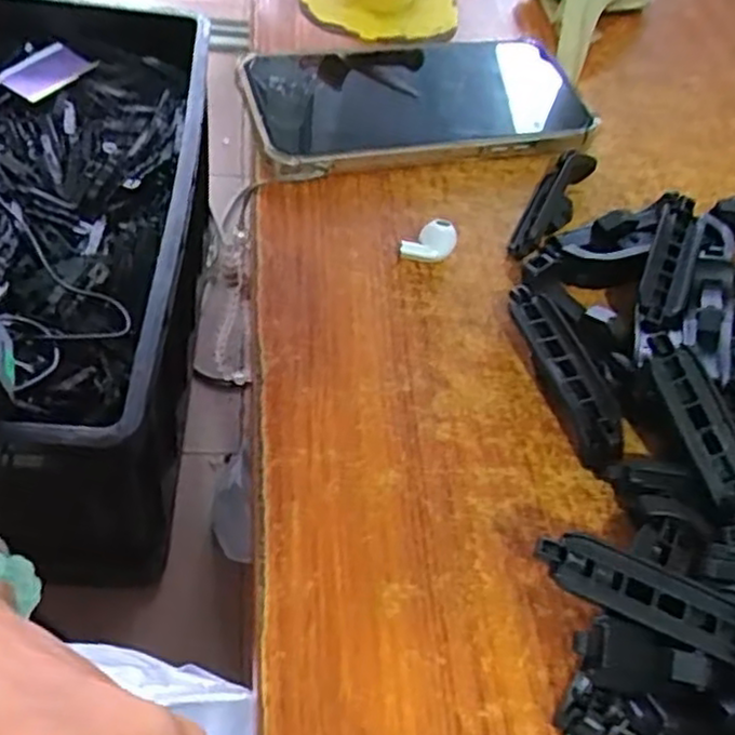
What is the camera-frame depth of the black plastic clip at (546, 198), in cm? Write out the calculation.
Opposite edges: (576, 150), (519, 260)
Physical size parallel to the image plane ≈ 5.6 cm
Apparent size = √((576 - 519)² + (260 - 150)²) = 124 px
Focal length ≈ 760 px
Depth = focal length × physical size / apparent size = 760 × 5.6 / 124 = 34.3 cm
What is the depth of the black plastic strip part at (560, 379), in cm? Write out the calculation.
Opposite edges: (522, 285), (615, 463)
Physical size parallel to the image plane ≈ 7.6 cm
Apparent size = √((615 - 522)² + (463 - 285)²) = 201 px
Depth = focal length × physical size / apparent size = 760 × 7.6 / 201 = 28.7 cm
